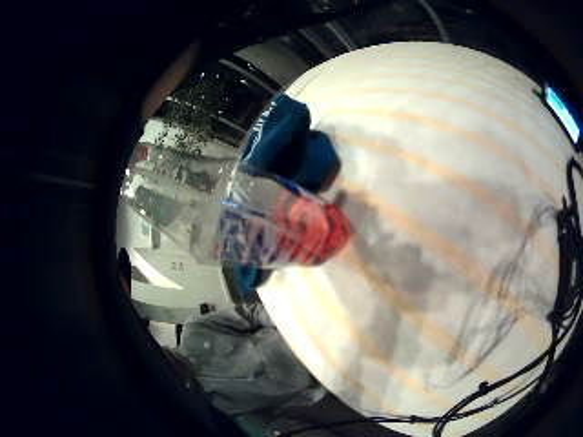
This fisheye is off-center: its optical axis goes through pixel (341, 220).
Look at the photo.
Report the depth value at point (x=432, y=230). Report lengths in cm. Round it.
12

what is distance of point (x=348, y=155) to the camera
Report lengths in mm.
191

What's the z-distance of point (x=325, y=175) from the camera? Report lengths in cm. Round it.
18

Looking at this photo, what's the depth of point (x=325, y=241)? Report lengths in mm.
123

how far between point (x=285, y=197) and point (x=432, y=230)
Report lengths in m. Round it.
0.12

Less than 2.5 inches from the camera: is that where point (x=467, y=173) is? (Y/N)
N

